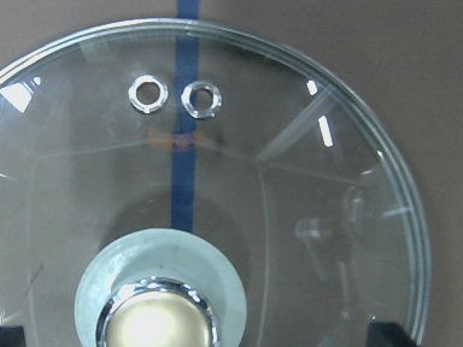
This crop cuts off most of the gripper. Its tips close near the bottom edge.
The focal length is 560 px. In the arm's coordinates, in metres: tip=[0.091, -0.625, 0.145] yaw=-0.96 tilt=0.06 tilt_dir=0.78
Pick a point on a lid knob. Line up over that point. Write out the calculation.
Lid knob: at (158, 331)
Spot straight below the gripper: (191, 301)
Offset right in the picture ≈ -0.011 m
Offset up in the picture ≈ -0.011 m
Picture right, in the arm's axes = (cos(yaw), sin(yaw)) = (cos(-0.96), sin(-0.96)) = (0.574, -0.819)
Picture up, in the arm's axes = (-sin(yaw), cos(yaw)) = (0.819, 0.574)
Move = offset right × picture right + offset up × picture up = -0.011 × (0.574, -0.819) + (-0.011) × (0.819, 0.574) = (-0.015, 0.003) m
Target = tip + move = (0.091, -0.625) + (-0.015, 0.003) = (0.076, -0.622) m
Length of the move = √((-0.015)² + 0.003²) = 0.015 m
Lined up before the move (within 0.02 m)? 0.015 < 0.02, so yes
